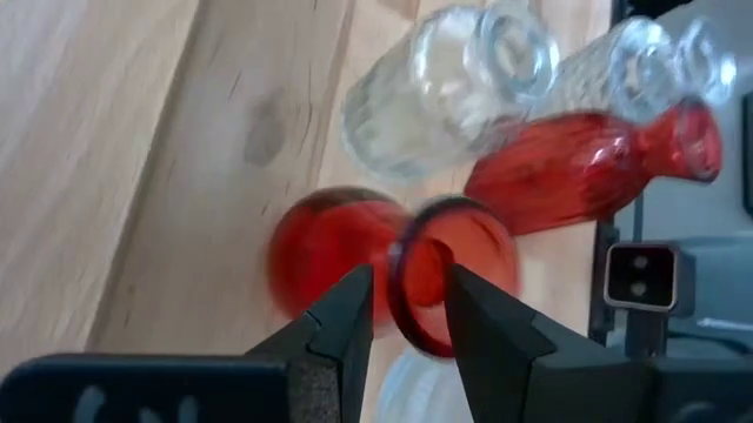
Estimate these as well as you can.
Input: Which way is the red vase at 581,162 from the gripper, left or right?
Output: Going by the photo, right.
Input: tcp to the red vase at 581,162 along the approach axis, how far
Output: 8.5 cm along the approach axis.
